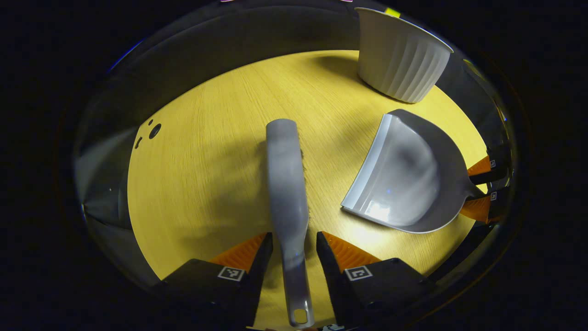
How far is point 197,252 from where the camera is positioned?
151 millimetres

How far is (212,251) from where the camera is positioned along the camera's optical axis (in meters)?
0.153

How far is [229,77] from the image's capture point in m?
0.279

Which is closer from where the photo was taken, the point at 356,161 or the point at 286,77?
the point at 356,161

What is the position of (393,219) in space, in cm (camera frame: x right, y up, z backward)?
(13.3, -7.7, -15.0)

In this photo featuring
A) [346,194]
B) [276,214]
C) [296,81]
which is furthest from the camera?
[296,81]

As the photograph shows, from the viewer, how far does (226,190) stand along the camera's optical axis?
18.3cm

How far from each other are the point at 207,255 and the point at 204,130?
0.771 feet

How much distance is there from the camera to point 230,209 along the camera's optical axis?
17.4cm

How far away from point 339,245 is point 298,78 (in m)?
0.323

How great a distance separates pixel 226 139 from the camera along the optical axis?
21.1 centimetres

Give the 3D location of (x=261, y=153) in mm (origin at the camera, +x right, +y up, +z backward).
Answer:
(-44, 23, -197)

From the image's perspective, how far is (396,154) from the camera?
0.181 metres

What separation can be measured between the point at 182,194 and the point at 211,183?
0.203ft

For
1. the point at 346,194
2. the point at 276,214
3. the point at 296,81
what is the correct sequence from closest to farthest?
the point at 276,214, the point at 346,194, the point at 296,81

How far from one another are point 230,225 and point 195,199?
2.87 inches

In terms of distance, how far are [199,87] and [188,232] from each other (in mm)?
394

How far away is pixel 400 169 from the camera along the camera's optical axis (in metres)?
0.173

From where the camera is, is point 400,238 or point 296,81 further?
point 296,81

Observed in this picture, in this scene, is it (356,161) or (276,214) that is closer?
(276,214)

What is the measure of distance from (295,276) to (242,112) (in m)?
0.269

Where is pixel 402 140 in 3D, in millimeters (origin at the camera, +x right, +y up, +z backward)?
(176, 50, -187)

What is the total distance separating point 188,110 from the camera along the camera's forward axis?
0.249m
